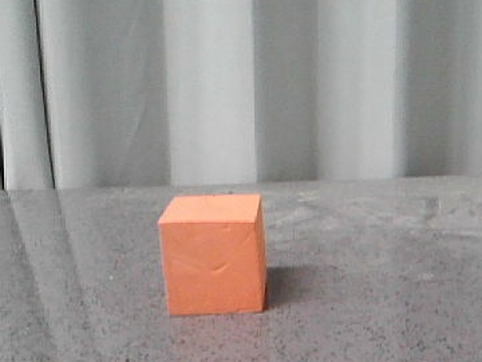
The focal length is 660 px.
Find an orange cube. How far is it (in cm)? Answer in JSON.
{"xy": [210, 235], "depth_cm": 40.3}
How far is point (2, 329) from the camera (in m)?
0.41
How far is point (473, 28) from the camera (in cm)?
69.1
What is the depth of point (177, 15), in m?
0.69
